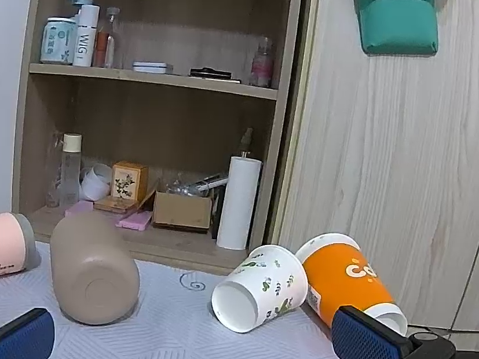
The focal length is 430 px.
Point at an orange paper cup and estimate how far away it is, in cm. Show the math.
Position in the image: (350, 282)
Edges: (316, 314), (376, 274)
Size in pixels = √((376 - 316)² + (314 - 274)²) = 72 px
Physical size ≈ 7.1 cm
Depth = focal length · physical size / size in pixels = 430 · 7.1 / 72 = 42.4 cm
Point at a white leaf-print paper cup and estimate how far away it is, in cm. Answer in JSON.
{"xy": [257, 286], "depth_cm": 37.8}
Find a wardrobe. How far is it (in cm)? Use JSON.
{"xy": [456, 159], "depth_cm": 63.1}
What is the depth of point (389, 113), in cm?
62.9
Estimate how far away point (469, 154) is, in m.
0.626
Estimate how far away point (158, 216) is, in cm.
88.4
